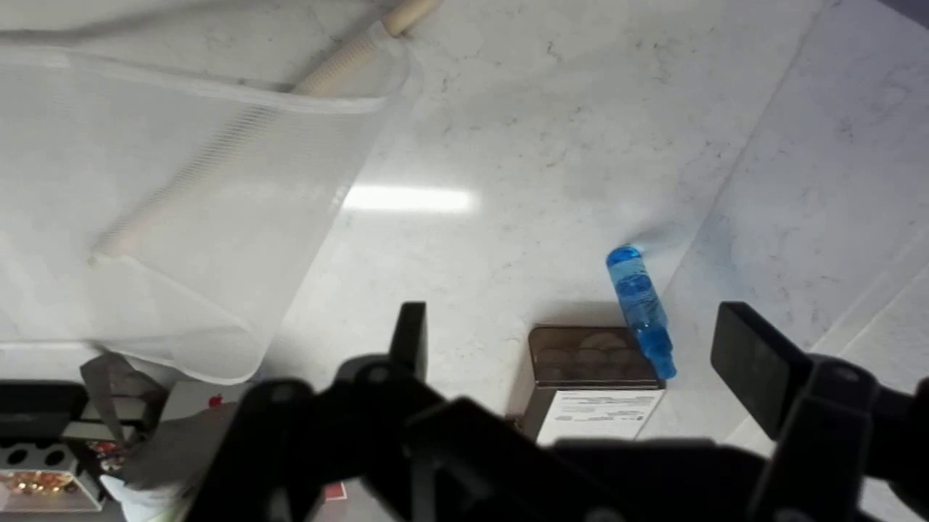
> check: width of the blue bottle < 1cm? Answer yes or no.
No
